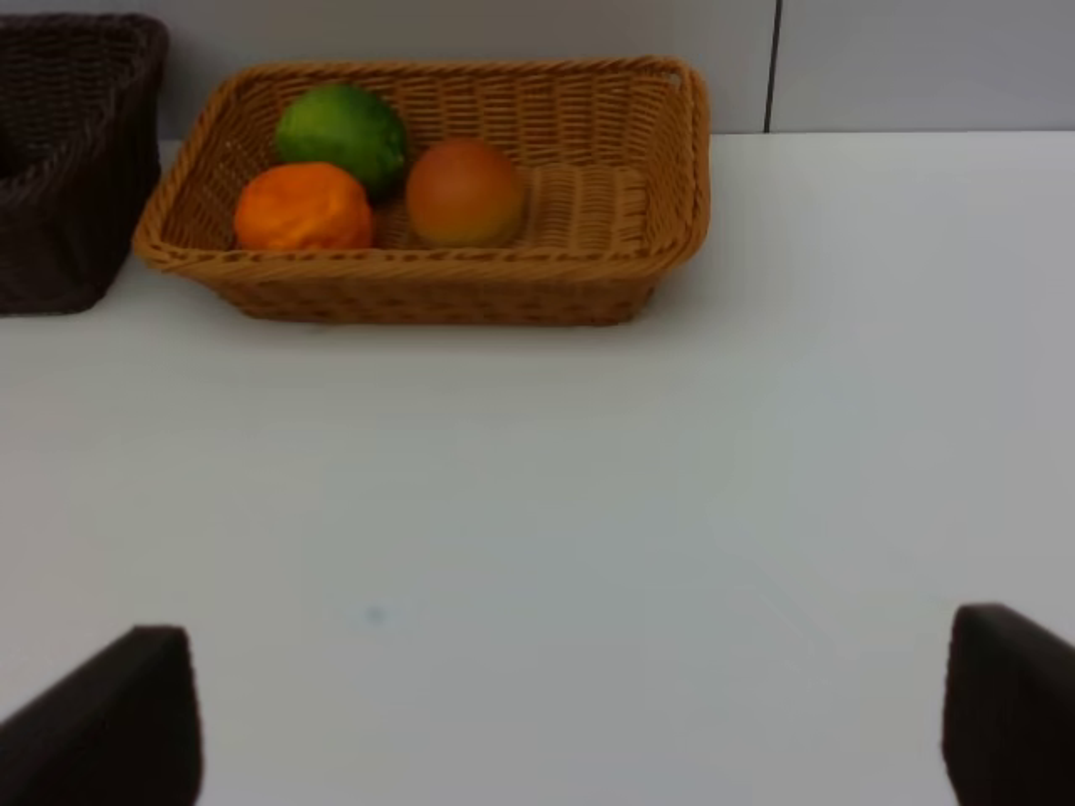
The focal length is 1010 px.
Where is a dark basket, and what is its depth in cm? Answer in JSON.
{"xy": [68, 168], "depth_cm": 52.3}
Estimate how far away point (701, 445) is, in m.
0.488
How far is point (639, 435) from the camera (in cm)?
49.6
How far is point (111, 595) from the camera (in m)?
0.460
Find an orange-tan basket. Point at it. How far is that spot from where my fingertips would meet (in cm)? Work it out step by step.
Where the fingertips would meet: pixel (574, 670), depth ≈ 12.0 cm
Orange-tan basket: pixel (422, 294), depth ≈ 52.9 cm
Ahead = object depth - fingertip depth = 52.9 - 12.0 = 40.9 cm
Right of the fingertips ≈ -6.3 cm
Down from the fingertips ≈ -9.1 cm
Distance = √(ahead² + right² + down²) = √(40.9² + (-6.3)² + (-9.1)²) = 42.4 cm
